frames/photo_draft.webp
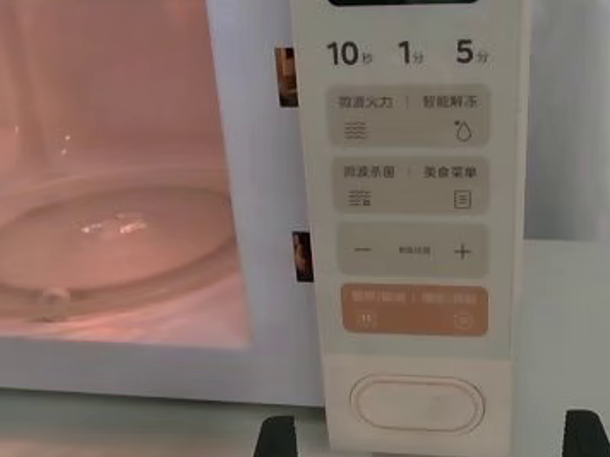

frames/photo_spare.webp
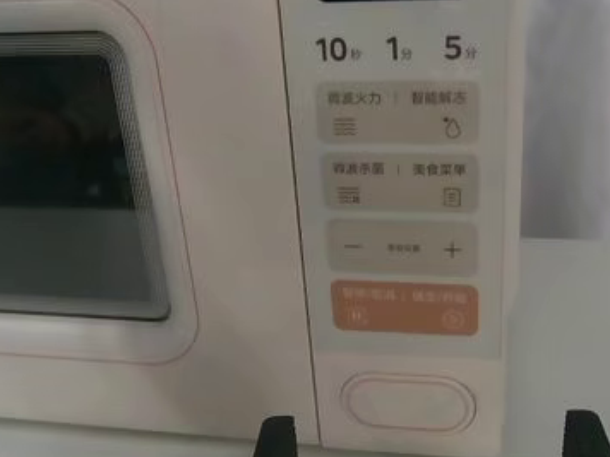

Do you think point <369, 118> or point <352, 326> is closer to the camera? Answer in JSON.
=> {"value": "point <369, 118>"}
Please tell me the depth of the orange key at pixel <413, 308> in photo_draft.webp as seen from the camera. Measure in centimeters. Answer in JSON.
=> {"value_cm": 27.0}
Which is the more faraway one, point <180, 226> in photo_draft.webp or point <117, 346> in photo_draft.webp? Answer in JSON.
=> {"value": "point <180, 226> in photo_draft.webp"}
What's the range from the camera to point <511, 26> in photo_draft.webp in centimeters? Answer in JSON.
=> {"value_cm": 21.8}
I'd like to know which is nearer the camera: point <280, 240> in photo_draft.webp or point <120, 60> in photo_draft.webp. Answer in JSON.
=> {"value": "point <280, 240> in photo_draft.webp"}
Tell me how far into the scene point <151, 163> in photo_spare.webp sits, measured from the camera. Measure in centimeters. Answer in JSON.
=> {"value_cm": 27.8}
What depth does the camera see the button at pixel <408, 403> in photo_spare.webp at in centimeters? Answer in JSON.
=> {"value_cm": 28.8}
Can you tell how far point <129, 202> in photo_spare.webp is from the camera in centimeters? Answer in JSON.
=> {"value_cm": 29.2}
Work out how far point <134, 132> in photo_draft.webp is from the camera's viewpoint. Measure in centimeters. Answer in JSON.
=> {"value_cm": 61.4}
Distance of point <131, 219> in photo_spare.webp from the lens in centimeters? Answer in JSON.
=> {"value_cm": 29.5}
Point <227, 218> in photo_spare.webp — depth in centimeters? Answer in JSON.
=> {"value_cm": 27.6}
